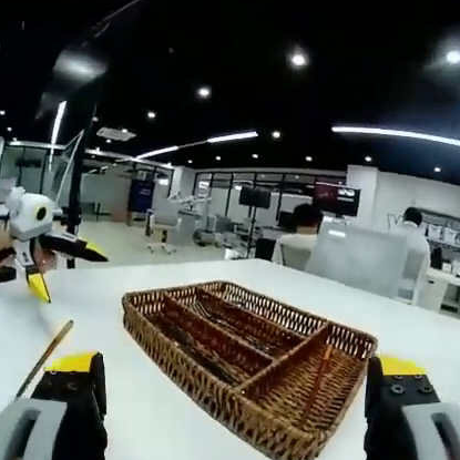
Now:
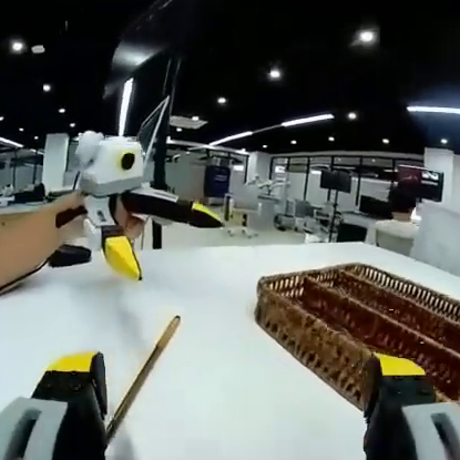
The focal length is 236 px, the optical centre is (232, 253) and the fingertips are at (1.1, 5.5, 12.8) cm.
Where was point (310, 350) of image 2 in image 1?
[160, 355]
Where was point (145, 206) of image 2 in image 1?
[55, 245]
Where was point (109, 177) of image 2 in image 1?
[28, 227]
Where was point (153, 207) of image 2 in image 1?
[60, 246]
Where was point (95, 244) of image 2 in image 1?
[21, 274]
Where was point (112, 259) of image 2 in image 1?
[32, 288]
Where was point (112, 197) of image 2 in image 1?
[32, 240]
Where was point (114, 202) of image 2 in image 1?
[33, 243]
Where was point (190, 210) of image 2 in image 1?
[84, 248]
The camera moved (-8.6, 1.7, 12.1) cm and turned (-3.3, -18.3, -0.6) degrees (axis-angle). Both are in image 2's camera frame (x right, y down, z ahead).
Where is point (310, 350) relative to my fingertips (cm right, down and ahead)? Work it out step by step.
Match in image 1: (160, 355)
Lens distortion: too large to triangulate
Depth ≈ 19.7 cm
Right of the camera ≈ 7.3 cm
Down from the camera ≈ 9.0 cm
From the fingertips = (right, down, depth) - fingertips = (7.3, 9.0, 19.7) - (1.1, 5.5, 12.8) = (6.2, 3.5, 6.9) cm
Between the fingers? no
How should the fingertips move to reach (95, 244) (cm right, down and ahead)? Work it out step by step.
Match in image 1: (21, 274)
Lens distortion: too large to triangulate
Depth ≈ 21.6 cm
Right of the camera ≈ -14.3 cm
Down from the camera ≈ -0.9 cm
From the fingertips = (right, down, depth) - fingertips = (-14.3, -0.9, 21.6) - (1.1, 5.5, 12.8) = (-15.4, -6.4, 8.8) cm
Between the fingers? no
